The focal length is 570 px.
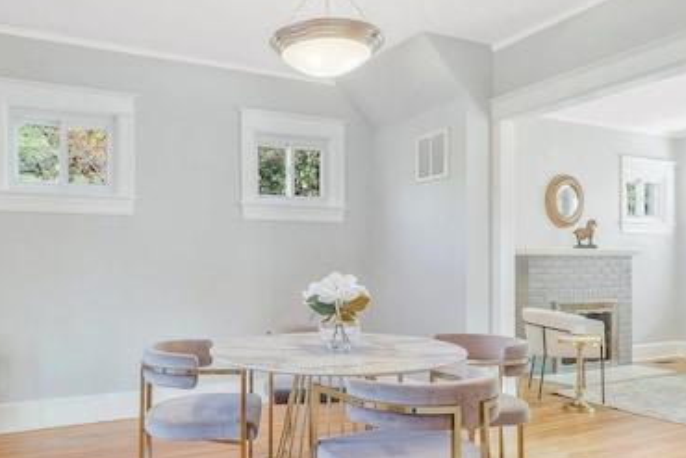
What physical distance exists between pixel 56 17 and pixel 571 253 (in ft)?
17.5

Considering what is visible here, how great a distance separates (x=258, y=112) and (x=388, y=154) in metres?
1.19

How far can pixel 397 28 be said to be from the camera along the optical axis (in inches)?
162

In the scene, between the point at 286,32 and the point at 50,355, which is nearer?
the point at 286,32

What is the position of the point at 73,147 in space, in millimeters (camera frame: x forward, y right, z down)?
(3953, -1949, -590)

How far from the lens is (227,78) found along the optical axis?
14.8ft

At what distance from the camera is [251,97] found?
461cm

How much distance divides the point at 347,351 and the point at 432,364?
0.42 meters

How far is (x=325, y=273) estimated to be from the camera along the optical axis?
486 cm

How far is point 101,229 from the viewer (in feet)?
12.8

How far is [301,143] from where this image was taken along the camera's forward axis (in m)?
4.95

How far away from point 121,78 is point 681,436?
4513 millimetres

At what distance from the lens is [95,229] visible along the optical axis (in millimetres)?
3878

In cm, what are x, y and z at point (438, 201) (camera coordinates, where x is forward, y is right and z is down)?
(459, 71, -20)

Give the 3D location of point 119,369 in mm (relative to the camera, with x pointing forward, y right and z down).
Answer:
(3903, -1631, 1025)

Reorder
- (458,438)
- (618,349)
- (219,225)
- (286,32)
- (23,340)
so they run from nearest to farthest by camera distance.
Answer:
(458,438) < (286,32) < (23,340) < (219,225) < (618,349)

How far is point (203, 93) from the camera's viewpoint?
14.4ft

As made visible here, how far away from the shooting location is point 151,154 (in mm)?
4125

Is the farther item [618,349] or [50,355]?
[618,349]

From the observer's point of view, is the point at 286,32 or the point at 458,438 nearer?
the point at 458,438

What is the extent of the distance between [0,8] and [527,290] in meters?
5.26

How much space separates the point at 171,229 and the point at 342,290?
88.1 inches

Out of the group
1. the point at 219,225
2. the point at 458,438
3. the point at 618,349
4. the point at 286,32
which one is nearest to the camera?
the point at 458,438
